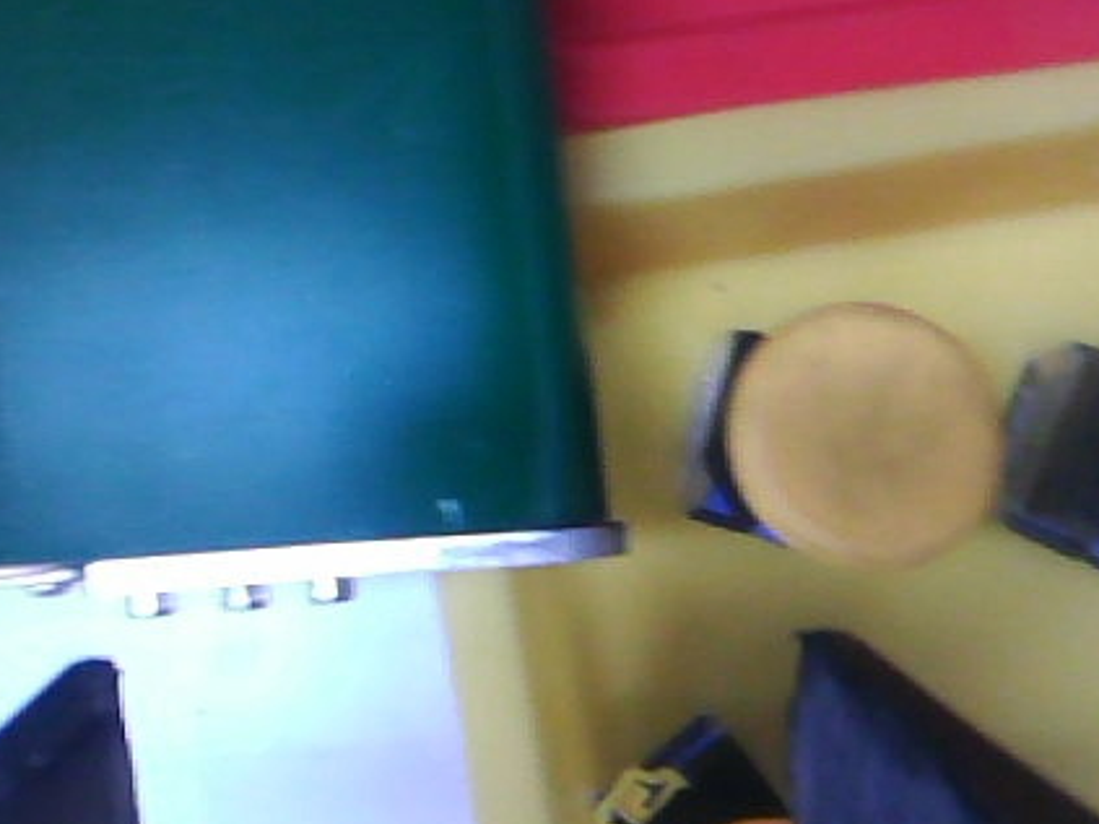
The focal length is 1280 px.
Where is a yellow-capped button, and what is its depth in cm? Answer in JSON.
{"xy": [863, 414], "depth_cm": 18.2}
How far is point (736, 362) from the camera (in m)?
0.228
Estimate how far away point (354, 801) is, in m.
0.259
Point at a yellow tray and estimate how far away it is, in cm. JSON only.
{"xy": [1037, 211], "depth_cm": 25.8}
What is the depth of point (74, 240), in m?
0.194
